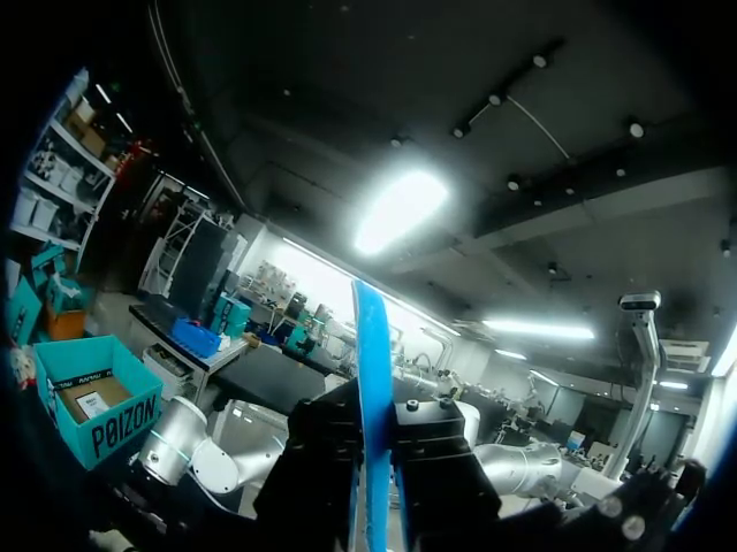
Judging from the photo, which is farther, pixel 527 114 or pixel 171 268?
pixel 171 268

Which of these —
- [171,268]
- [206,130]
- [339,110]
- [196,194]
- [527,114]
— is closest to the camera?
[527,114]

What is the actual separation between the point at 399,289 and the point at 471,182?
321.2 cm

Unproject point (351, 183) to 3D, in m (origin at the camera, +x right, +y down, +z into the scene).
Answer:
(-0.291, -1.173, 2.672)

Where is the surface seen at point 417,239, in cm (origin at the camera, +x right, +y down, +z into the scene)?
(54.9, -59.0, 321.4)

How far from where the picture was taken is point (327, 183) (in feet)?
9.501

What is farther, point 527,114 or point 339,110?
point 339,110

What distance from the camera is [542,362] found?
4.507 meters

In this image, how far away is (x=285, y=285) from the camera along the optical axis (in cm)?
462.0

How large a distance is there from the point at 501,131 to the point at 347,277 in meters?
4.091

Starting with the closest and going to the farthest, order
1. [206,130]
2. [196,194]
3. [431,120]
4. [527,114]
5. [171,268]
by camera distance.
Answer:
[527,114]
[431,120]
[206,130]
[171,268]
[196,194]

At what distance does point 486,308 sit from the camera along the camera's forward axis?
4.139 m

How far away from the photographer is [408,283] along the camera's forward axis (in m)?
4.803

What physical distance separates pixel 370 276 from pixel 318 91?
3.646 meters

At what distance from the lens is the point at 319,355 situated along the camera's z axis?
8.635ft

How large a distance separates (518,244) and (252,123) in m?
3.305

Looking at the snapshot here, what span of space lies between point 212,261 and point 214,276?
0.111 m

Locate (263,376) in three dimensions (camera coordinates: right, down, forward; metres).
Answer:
(-0.752, 0.618, 1.404)

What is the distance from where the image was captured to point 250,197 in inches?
154.26

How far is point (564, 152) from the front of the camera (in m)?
1.037

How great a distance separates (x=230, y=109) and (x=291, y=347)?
2.874 meters

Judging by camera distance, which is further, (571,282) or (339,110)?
(571,282)

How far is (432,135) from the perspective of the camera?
1.599 m
